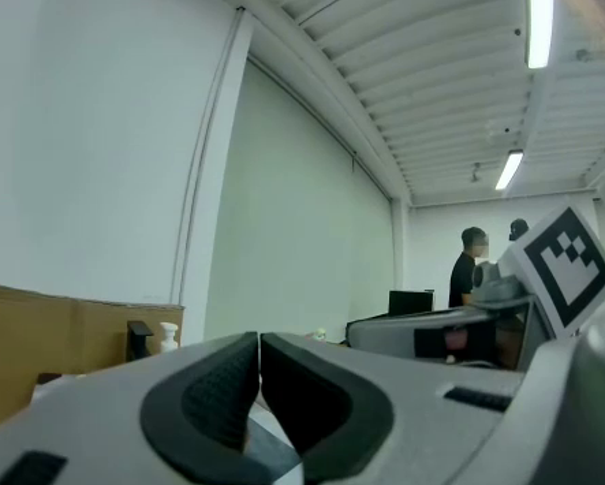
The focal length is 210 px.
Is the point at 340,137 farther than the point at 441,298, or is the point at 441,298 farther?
the point at 441,298

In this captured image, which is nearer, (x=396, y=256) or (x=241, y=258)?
(x=241, y=258)

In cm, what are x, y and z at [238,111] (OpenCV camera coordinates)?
(-35.8, -79.1, 105.5)

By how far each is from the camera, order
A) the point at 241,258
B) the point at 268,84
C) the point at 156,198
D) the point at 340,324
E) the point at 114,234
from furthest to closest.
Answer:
the point at 340,324
the point at 268,84
the point at 241,258
the point at 156,198
the point at 114,234

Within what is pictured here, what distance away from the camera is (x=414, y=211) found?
4602 millimetres

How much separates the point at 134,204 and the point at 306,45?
1760 mm

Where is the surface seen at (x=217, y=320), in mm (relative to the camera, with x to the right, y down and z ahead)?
(-395, 382, 898)

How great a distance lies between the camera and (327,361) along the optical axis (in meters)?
0.079

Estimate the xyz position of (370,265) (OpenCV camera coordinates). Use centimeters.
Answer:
(90.2, 30.5, 272.3)

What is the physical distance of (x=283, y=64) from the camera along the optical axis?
4.211 feet

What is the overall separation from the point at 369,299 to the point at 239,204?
223.1 centimetres

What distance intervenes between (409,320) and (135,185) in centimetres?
71.0

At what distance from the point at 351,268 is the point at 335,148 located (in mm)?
1287

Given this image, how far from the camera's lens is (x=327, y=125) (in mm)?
1955

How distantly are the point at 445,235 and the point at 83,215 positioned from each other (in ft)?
17.596

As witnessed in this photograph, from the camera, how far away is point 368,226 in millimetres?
2737

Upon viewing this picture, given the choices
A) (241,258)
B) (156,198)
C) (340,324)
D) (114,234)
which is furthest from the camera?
(340,324)

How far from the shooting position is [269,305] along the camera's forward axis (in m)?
1.197

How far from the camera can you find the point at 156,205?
0.539 m

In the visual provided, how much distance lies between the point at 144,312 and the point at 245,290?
60.2 centimetres

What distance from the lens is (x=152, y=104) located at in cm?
50.8

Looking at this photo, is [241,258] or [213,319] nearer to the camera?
[213,319]

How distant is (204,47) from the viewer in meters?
0.670
